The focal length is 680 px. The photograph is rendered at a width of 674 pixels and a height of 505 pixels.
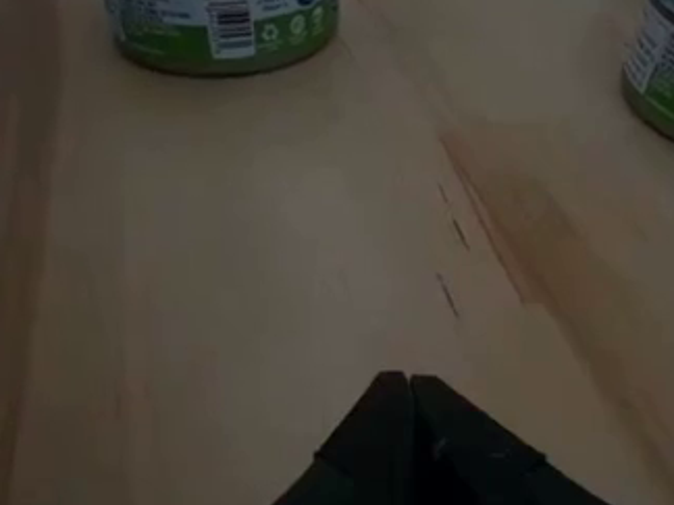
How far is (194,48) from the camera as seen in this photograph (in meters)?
0.215

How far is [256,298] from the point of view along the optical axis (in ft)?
0.493

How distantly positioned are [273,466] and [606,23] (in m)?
0.219

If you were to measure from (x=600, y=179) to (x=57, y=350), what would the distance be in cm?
14.3

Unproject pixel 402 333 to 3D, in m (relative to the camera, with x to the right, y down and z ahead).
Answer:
(0.014, 0.017, 0.143)

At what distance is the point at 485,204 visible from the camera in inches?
6.90

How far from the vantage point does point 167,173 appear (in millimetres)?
186

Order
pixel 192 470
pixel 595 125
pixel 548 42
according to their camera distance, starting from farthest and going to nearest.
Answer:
pixel 548 42 → pixel 595 125 → pixel 192 470

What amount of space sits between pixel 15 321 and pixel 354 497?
10.9 centimetres

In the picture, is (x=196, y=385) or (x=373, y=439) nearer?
(x=373, y=439)

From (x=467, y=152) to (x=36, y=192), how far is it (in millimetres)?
117

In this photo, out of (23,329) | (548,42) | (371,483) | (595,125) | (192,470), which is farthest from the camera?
(548,42)

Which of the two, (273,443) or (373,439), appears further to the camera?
(273,443)

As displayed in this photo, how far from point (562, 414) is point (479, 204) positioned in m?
0.065

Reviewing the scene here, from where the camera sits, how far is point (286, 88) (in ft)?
0.720

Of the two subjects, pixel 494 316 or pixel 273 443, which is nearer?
pixel 273 443

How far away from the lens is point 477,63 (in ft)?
0.766

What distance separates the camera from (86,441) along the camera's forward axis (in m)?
0.124

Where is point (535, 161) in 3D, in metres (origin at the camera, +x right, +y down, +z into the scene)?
(0.056, -0.026, 0.190)

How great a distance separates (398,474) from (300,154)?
134 mm

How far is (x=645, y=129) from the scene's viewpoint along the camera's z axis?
0.663 feet

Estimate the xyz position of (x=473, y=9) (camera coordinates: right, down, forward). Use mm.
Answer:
(53, -94, 266)

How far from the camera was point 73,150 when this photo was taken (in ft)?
0.637
